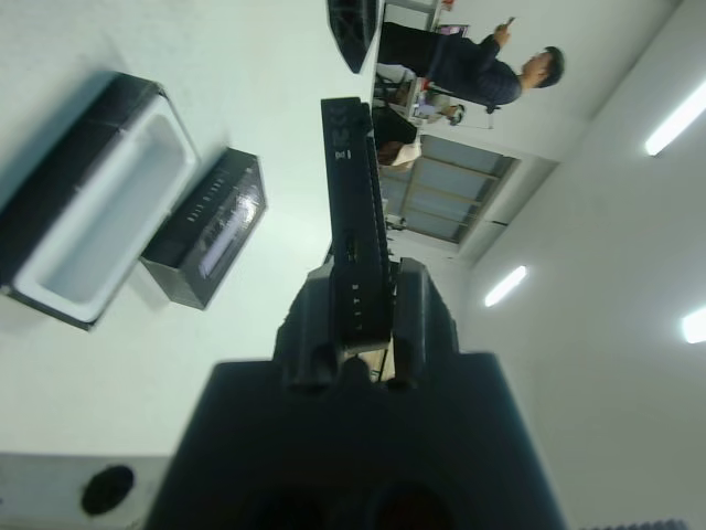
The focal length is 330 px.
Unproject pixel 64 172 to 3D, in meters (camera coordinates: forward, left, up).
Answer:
(0.121, 0.113, 0.042)

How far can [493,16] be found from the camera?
9.249 feet

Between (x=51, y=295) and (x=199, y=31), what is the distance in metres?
0.163

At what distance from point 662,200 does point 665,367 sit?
1.192 m

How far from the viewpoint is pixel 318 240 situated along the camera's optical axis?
0.621 m

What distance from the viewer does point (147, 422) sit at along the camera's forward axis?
0.243 metres

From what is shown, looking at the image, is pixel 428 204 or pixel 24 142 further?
pixel 428 204

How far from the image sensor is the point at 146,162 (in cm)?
16.4

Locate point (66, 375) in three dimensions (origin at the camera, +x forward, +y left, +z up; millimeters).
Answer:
(161, 149, -46)

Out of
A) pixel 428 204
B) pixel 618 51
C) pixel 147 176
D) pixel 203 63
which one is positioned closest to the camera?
pixel 147 176

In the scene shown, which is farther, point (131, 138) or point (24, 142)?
point (131, 138)

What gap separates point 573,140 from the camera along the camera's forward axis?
344.4cm

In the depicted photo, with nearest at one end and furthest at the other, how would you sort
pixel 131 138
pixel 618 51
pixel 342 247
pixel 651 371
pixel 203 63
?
1. pixel 342 247
2. pixel 131 138
3. pixel 203 63
4. pixel 651 371
5. pixel 618 51

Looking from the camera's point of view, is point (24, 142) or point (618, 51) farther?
point (618, 51)

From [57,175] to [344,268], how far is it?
0.377 ft

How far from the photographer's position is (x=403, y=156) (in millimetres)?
2249

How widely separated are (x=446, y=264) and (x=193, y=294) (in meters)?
4.902

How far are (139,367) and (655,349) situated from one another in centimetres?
283.8

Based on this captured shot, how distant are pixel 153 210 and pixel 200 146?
0.078 meters

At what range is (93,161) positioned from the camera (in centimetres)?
12.4

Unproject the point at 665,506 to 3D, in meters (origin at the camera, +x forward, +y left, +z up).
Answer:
(1.812, -1.748, -1.291)

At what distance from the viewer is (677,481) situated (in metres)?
1.787

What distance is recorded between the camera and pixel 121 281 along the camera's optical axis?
152 millimetres
